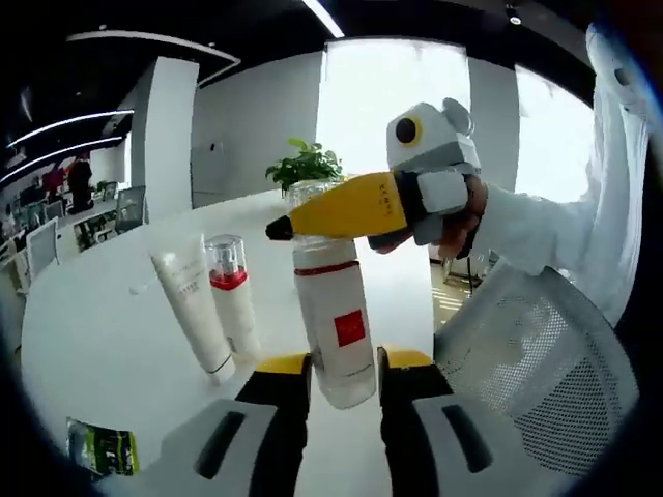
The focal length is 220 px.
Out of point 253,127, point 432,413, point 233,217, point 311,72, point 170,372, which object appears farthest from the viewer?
point 253,127

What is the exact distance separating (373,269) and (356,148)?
2.219m

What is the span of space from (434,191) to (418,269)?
47.7 cm

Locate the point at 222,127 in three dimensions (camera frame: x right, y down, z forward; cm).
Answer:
(-176.3, -188.6, 269.4)

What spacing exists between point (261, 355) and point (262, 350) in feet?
0.033

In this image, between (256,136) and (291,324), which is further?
(256,136)

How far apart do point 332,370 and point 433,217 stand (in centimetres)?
10.6

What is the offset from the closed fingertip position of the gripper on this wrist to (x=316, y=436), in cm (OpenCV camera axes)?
(-1.7, 14.6, 4.1)

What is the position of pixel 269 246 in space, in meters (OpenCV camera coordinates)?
(-0.190, -0.006, 0.617)

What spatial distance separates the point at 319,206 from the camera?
80mm

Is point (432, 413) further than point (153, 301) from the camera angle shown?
No

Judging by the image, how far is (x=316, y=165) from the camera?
1007mm

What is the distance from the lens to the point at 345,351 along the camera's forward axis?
0.092m

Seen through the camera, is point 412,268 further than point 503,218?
Yes

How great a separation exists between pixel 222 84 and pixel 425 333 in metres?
4.092

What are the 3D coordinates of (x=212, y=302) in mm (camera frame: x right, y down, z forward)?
(-124, 55, 191)

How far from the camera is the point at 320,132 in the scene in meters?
2.432

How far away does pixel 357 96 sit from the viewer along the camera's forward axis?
2119mm

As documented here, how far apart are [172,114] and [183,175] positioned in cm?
87.8

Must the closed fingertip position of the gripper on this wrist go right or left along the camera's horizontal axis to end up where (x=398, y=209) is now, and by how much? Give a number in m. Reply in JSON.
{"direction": "right", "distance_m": 0.029}

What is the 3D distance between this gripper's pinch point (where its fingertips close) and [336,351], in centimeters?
3.3

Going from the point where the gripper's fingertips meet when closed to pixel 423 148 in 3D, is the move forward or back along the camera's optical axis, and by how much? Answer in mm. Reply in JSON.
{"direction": "forward", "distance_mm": 24}

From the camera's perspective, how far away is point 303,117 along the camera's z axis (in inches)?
92.59

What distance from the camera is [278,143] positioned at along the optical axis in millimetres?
2550

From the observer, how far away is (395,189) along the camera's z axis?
88 mm

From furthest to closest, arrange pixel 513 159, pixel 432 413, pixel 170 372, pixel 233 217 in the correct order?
pixel 513 159 → pixel 233 217 → pixel 170 372 → pixel 432 413

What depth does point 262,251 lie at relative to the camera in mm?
585
